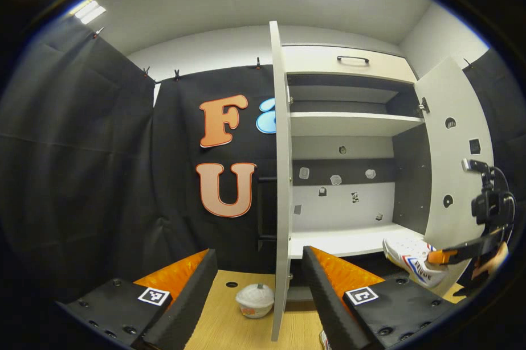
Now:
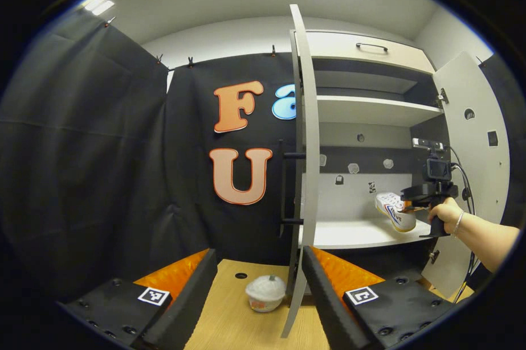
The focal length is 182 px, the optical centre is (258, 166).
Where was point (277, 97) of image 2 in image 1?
[261, 110]
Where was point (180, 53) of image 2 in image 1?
[167, 65]
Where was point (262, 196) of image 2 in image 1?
[248, 209]
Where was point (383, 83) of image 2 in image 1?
[365, 95]
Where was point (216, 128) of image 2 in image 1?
[202, 143]
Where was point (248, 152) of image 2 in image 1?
[234, 167]
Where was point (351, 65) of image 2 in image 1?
[331, 79]
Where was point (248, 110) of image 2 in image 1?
[233, 125]
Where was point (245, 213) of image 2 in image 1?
[232, 225]
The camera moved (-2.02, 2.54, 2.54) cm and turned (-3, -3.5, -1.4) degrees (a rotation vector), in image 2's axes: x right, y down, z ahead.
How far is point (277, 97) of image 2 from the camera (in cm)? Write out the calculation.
Match in image 1: (261, 110)
Lens distortion: too large to triangulate
Estimated depth ≈ 81.9 cm
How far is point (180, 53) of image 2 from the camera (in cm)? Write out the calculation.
Match in image 1: (167, 65)
Lens distortion: too large to triangulate
Estimated depth ≈ 110.0 cm
